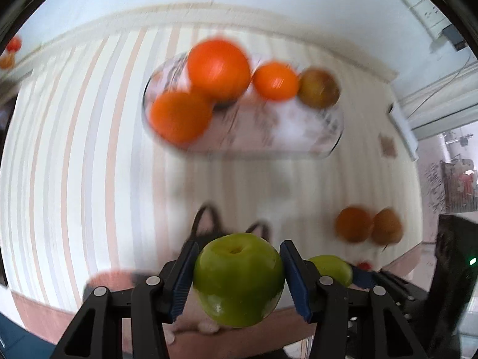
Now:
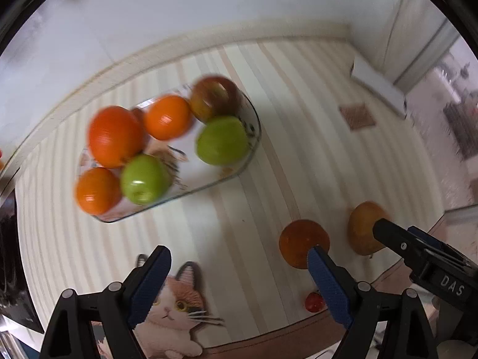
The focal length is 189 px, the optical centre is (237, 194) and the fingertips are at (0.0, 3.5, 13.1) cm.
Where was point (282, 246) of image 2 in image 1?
[340, 221]
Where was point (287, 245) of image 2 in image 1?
[347, 222]
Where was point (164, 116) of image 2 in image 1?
[276, 79]
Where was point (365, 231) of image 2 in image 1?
[388, 229]
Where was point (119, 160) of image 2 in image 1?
[228, 96]
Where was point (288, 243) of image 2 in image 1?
[349, 220]
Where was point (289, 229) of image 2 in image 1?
[349, 210]
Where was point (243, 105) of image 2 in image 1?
[335, 105]
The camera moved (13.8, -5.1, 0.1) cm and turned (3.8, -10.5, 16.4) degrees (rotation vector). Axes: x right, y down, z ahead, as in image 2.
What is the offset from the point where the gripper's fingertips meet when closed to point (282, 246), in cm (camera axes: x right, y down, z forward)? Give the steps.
Same point in image 1: (340, 221)
Lens distortion: too large to triangulate
Depth ≈ 19.0 cm
Right of the camera ≈ 4.7 cm
Down from the camera ≈ 5.5 cm
Offset = (right, down, depth) - fingertips = (4.7, 5.5, 19.0) - (0.0, 3.5, 13.1) = (4.7, 2.0, 5.9) cm
Between the fingers? no
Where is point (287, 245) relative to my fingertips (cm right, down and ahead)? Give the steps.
Same point in image 1: (347, 222)
Lens distortion: too large to triangulate
Depth ≈ 18.4 cm
Right of the camera ≈ 5.1 cm
Down from the camera ≈ 5.3 cm
Offset = (right, down, depth) - fingertips = (5.1, 5.3, 18.4) - (0.0, 3.5, 13.1) = (5.1, 1.8, 5.3) cm
Between the fingers? no
